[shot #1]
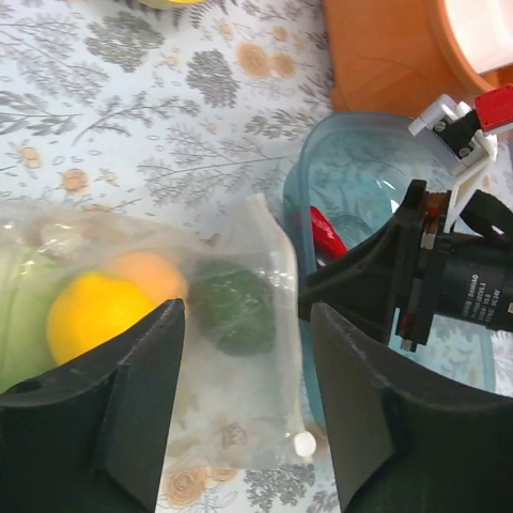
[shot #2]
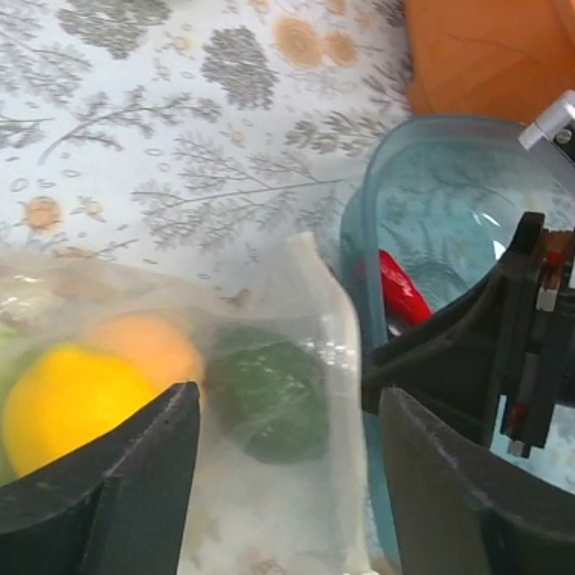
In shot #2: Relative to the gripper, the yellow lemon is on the left.
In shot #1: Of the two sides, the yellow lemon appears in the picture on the left.
